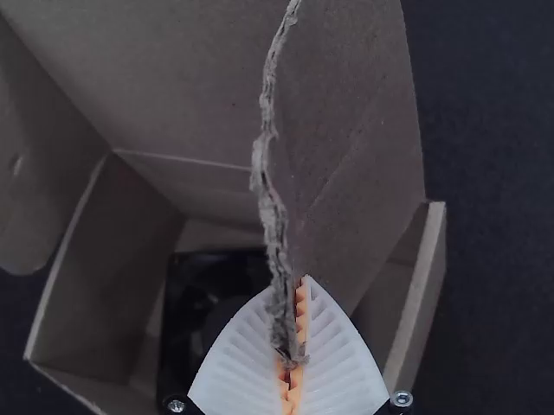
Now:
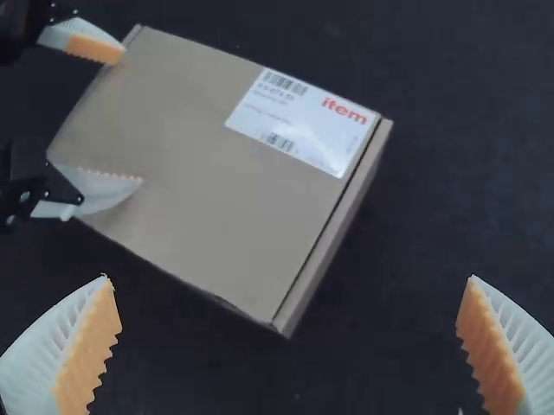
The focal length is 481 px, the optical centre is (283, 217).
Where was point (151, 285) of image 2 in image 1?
out of view
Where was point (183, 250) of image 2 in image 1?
out of view
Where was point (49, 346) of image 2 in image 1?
on the gripper
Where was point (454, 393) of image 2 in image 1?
out of view
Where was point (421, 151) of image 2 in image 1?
[490, 231]
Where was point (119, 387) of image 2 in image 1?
out of view
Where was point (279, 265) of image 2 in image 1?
out of view
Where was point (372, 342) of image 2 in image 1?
out of view
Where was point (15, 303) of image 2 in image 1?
out of view
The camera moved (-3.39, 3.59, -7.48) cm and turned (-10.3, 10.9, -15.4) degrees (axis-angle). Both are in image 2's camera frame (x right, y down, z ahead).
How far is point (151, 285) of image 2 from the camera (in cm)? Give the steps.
Match in image 1: out of view, so can't triangulate
Depth by eye: about 32.1 cm
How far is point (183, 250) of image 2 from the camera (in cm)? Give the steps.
Match in image 1: out of view, so can't triangulate
Depth by eye: about 22.5 cm
